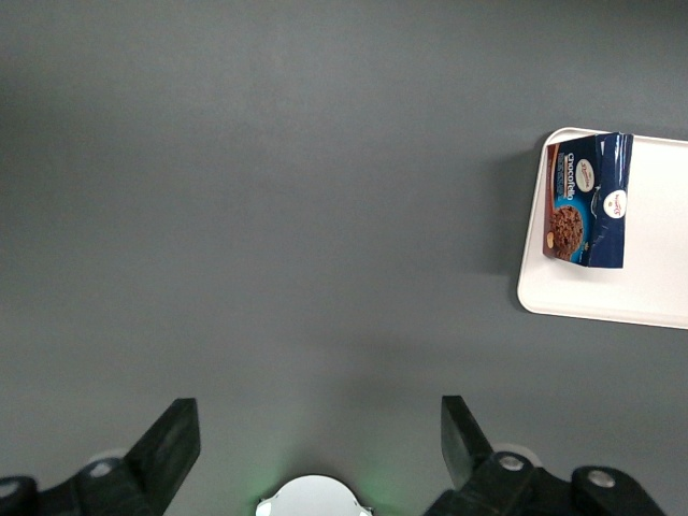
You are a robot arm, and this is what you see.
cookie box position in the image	(588, 201)
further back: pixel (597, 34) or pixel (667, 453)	pixel (667, 453)
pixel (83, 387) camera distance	617 mm
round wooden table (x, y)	not in view
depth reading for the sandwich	not in this picture
